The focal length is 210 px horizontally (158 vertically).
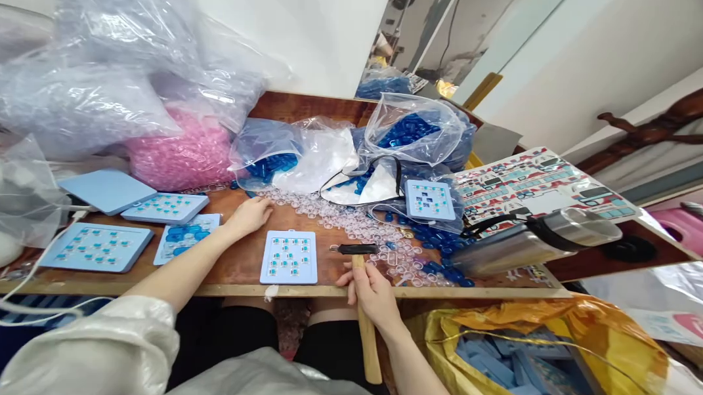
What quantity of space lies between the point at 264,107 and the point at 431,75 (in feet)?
17.827

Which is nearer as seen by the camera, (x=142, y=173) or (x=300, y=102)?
(x=142, y=173)

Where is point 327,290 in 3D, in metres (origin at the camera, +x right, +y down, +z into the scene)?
(-0.042, 0.213, 0.357)

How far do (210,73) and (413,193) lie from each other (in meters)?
0.605

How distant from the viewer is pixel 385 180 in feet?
1.870

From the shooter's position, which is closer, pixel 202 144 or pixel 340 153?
pixel 202 144

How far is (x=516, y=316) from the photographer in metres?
0.489

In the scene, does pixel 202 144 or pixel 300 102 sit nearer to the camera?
pixel 202 144

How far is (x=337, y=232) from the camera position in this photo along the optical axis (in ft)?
1.532

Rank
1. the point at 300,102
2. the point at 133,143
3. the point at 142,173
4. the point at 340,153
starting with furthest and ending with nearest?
the point at 300,102, the point at 340,153, the point at 142,173, the point at 133,143

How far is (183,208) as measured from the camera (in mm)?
361

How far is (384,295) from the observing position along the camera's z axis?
32.5 cm

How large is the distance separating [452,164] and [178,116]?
70.5cm

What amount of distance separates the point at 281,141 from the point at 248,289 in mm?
385

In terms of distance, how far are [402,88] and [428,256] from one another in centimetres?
81.4

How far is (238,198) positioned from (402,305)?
2.065ft

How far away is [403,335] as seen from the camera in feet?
0.999

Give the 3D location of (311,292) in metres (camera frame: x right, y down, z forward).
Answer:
(-0.069, 0.215, 0.346)

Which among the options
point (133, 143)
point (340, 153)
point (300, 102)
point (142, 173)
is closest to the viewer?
point (133, 143)

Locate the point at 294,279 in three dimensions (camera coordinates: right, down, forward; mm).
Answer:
(-97, 187, 342)

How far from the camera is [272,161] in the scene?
0.520m

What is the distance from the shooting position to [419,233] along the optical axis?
52.3 centimetres

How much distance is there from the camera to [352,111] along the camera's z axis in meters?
0.730
